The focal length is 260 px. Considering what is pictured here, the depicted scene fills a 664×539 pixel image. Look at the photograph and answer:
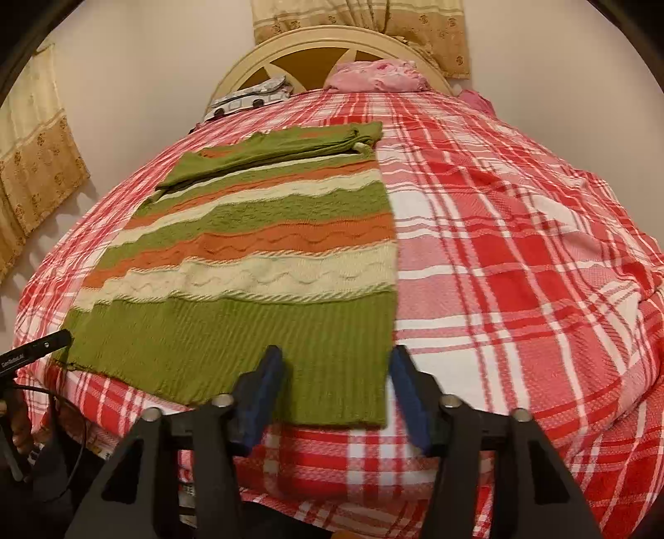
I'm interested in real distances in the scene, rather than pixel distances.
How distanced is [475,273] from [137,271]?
0.304 meters

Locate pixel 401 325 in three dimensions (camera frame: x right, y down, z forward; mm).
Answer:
(37, 22, 135)

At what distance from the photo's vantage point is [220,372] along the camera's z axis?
0.427 feet

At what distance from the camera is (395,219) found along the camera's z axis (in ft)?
0.634

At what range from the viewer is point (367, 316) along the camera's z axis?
0.139 meters

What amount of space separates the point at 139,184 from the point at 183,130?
1694 mm

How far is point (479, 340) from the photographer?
0.121 metres

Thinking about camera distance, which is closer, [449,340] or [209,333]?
[449,340]

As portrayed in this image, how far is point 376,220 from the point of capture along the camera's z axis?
0.626ft

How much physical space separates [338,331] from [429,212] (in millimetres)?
131

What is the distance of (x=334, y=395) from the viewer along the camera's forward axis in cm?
11.4

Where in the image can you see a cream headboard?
[332, 46]

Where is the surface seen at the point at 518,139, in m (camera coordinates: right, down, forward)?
(0.435, -0.346, 0.411)

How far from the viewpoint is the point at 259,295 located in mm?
164

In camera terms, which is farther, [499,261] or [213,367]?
[499,261]

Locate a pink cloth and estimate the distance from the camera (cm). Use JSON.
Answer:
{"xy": [373, 77], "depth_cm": 101.3}

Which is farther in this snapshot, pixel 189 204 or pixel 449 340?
pixel 189 204

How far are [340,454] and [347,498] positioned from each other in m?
0.024

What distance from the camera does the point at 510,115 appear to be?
1.277 meters
